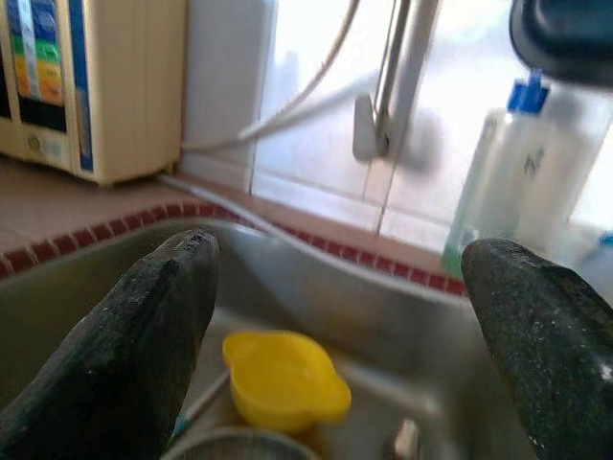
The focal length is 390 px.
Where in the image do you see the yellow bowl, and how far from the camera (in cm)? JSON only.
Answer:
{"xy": [282, 382], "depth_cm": 40.2}

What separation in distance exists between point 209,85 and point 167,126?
8.3cm

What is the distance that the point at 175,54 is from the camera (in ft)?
1.636

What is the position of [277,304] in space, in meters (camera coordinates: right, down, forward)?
(-0.038, 0.101, 0.473)

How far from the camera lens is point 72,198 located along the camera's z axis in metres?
0.436

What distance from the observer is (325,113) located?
1.595 feet

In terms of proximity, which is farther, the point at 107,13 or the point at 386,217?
the point at 386,217

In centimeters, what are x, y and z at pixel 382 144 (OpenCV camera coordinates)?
(8.5, -8.9, 43.3)

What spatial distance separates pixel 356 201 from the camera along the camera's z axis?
0.504m

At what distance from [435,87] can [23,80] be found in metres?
0.463

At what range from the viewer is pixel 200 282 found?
0.084 m

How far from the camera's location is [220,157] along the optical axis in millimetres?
560

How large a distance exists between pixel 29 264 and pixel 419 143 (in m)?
0.413

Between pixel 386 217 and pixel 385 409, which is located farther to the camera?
pixel 386 217

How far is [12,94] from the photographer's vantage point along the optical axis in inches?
17.16

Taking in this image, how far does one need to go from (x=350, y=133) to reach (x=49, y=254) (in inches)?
13.69

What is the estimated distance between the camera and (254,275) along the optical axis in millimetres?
473
